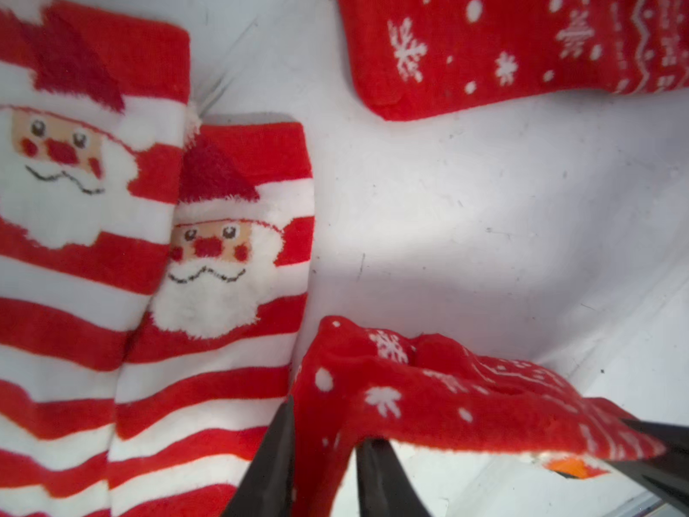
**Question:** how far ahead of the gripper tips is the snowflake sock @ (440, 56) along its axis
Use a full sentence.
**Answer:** The axial distance from the jaws to the snowflake sock @ (440, 56) is 8.7 cm.

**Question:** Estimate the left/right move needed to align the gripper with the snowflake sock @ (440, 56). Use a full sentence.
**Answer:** The left-right offset of the snowflake sock @ (440, 56) with respect to the end effector is 4.8 cm to the right.

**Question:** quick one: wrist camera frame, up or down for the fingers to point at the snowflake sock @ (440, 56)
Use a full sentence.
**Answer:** To face the snowflake sock @ (440, 56) head-on, the arm should shift in its camera frame up.

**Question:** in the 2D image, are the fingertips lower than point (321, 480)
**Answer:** No.

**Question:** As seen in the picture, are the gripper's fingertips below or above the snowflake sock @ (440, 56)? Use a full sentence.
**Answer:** In the picture, the gripper's fingertips are below the snowflake sock @ (440, 56).

